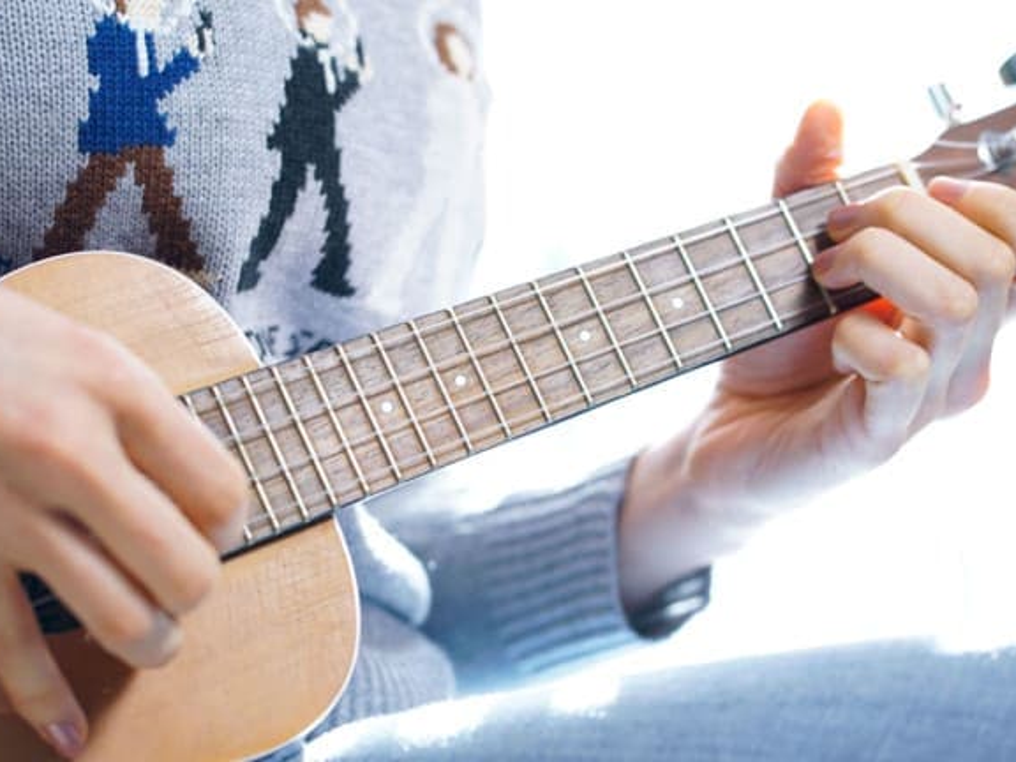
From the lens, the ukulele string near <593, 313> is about 58.7 centimeters away.
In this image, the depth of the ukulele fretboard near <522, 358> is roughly 58.0 centimeters.
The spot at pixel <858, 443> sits 63.7 centimeters from the camera.
